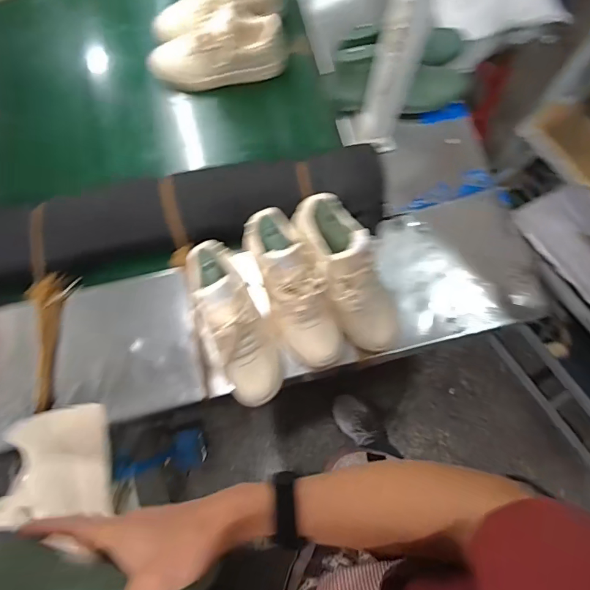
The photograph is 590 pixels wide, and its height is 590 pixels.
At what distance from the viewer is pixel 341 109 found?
82.3 centimetres

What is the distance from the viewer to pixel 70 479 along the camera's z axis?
497 mm

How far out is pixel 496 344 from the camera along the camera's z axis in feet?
4.464

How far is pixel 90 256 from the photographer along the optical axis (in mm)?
802

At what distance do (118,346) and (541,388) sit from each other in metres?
1.275

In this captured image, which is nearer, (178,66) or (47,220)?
(47,220)

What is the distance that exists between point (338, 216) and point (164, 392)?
0.406 meters

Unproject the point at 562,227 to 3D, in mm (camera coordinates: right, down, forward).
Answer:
(701, -176, 1100)

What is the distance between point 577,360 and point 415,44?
99.5 cm

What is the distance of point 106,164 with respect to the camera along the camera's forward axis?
81.1cm

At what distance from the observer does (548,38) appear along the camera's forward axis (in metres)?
1.381

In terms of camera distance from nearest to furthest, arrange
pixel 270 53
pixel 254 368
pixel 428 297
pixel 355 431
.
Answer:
pixel 254 368 < pixel 428 297 < pixel 270 53 < pixel 355 431

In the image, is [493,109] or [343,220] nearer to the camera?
[343,220]

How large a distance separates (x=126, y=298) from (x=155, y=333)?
0.079 meters

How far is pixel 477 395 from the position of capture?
1.387 m

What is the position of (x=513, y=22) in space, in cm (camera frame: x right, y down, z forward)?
(59.4, -74.1, 114.1)

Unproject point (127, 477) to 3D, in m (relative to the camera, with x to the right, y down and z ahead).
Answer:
(-0.426, 0.465, 1.067)

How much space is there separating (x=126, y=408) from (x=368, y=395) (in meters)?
0.866

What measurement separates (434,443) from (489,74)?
1216mm

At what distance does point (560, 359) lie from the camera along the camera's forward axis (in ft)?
3.635

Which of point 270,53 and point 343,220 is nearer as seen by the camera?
point 343,220

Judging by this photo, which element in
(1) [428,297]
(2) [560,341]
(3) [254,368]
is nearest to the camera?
(3) [254,368]

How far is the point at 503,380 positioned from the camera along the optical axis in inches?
53.27
